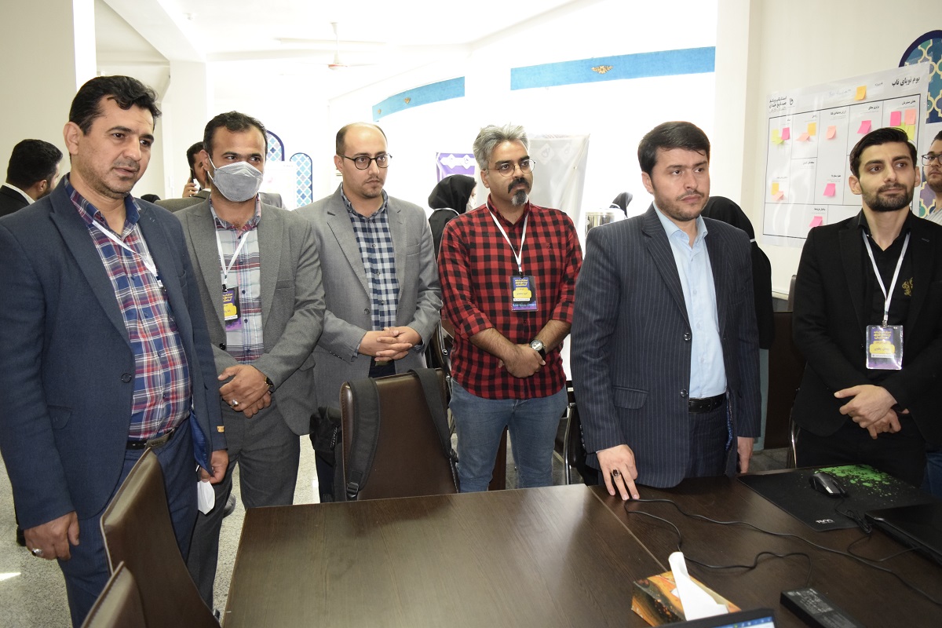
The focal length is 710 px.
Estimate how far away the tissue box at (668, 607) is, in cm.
124.6
